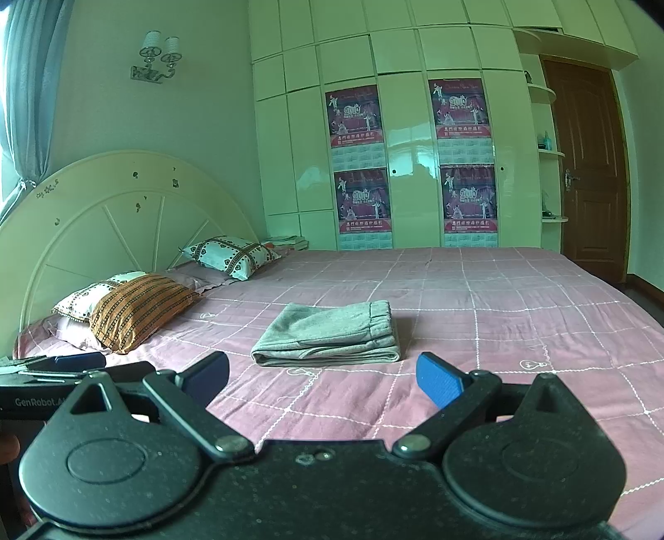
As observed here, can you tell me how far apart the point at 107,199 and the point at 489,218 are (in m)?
2.224

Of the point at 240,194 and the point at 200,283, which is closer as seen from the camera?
the point at 200,283

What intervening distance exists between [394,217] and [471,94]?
3.472 ft

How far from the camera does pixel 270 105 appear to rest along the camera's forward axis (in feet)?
6.946

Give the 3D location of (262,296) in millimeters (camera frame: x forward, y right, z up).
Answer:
(1032, -217, -36)

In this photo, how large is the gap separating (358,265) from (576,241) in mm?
2143

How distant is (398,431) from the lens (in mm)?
394

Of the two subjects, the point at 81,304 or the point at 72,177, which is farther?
the point at 72,177

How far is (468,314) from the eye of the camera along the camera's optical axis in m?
0.726

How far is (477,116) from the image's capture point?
168.3cm

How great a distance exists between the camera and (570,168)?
1.867 metres

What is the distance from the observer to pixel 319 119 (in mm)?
2049

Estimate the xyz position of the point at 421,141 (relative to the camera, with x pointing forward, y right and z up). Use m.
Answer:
(1.880, 0.640, 0.974)

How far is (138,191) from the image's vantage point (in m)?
1.238

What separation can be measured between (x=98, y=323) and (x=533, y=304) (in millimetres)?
1212

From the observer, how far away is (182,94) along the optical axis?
146.5 centimetres

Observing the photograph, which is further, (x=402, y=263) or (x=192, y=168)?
(x=192, y=168)

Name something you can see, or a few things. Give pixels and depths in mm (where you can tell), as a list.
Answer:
- rounded headboard (103, 216): 1068 mm
- orange striped pillow (141, 309): 799 mm
- brown door (589, 165)
